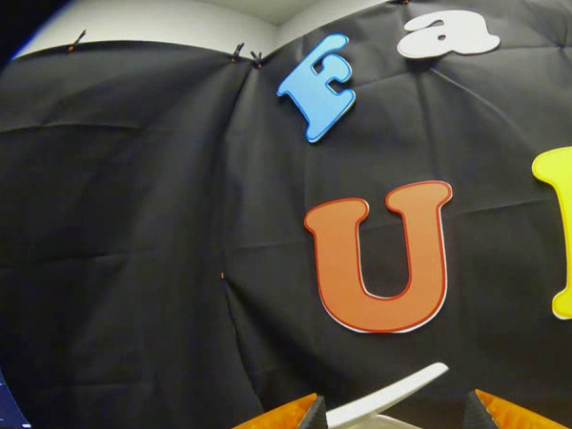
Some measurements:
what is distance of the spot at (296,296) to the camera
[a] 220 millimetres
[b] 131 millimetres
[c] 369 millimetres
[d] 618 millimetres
d

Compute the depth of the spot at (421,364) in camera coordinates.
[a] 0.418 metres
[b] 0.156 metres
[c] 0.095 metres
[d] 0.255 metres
a

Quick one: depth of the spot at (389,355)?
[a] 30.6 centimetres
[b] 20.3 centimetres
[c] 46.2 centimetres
c

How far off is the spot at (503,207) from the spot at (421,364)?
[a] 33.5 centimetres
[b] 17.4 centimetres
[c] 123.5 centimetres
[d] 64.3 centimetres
a

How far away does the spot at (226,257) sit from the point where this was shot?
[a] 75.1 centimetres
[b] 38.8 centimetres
a

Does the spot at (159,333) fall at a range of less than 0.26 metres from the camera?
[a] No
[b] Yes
a

